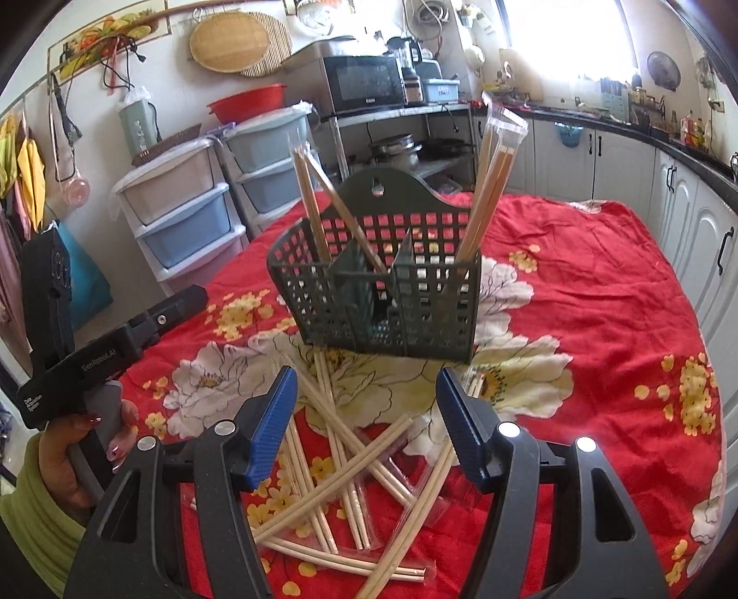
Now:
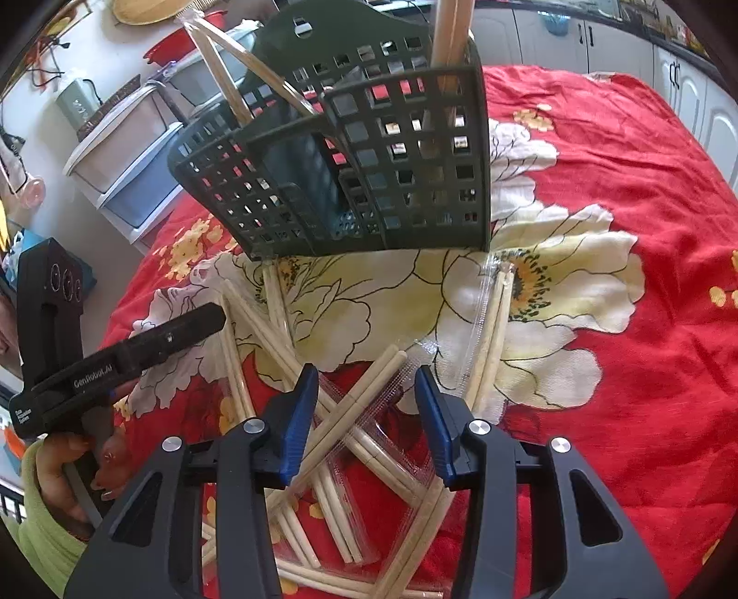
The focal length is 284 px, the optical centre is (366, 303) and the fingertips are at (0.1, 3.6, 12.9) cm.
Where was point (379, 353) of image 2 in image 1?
[396, 419]
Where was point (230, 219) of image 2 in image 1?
[301, 315]
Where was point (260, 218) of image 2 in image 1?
[322, 319]
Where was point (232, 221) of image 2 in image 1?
[301, 317]
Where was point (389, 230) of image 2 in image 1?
[409, 345]
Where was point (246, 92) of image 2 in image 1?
[325, 219]
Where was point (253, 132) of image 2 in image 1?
[338, 267]
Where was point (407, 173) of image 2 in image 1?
[427, 313]
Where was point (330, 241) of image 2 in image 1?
[369, 344]
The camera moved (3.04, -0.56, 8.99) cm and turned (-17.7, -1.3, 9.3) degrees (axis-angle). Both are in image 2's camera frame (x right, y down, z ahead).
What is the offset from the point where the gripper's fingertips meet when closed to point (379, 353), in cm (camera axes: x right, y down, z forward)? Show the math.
In image 1: (396, 419)
Lens distortion: too large to triangulate
Depth by eye ≈ 13.6 cm
Right of the camera = (x - centre x) · depth / focal length = (379 - 366) · 13.6 / 284 = 0.6 cm
Down from the camera = (y - centre y) · depth / focal length = (353 - 303) · 13.6 / 284 = 2.4 cm
From the fingertips = (right, down, depth) - fingertips = (0.6, 2.4, 13.6) - (0.1, 3.6, 12.9) = (0.5, -1.2, 0.7) cm
Between the fingers? maybe
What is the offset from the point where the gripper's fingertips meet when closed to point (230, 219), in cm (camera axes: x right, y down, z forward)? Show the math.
In image 1: (301, 315)
Lens distortion: too large to triangulate
Depth by eye ≈ 17.1 cm
Right of the camera ≈ -9.2 cm
Down from the camera ≈ -5.7 cm
From the fingertips = (right, down, depth) - fingertips = (-9.2, -5.7, 17.1) - (0.1, 3.6, 12.9) = (-9.3, -9.3, 4.2) cm
Between the fingers? no
